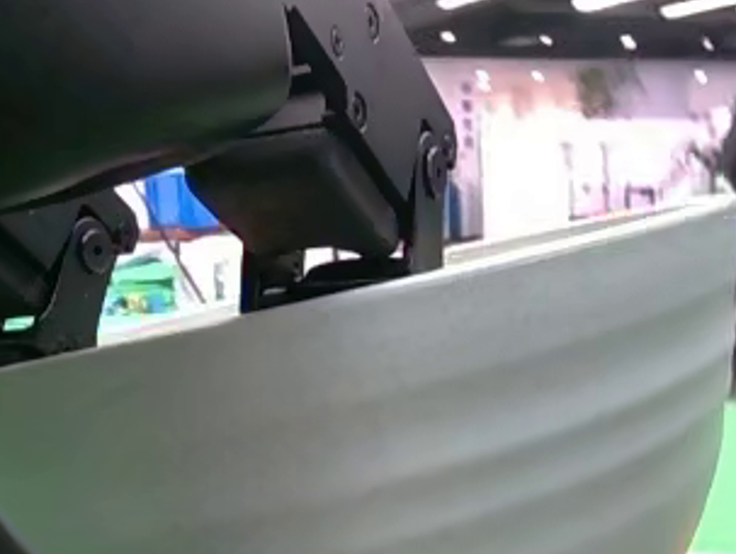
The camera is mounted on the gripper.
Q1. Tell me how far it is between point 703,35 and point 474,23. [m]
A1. Straight line: 1.399 m.

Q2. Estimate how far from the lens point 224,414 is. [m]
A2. 0.099 m.

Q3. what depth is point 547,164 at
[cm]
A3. It's roughly 641.1 cm from the lens.

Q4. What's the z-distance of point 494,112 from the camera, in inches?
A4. Maybe 252.6 in.

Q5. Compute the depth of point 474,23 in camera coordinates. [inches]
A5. That's 249.5 in.

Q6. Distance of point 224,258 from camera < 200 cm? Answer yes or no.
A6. Yes.

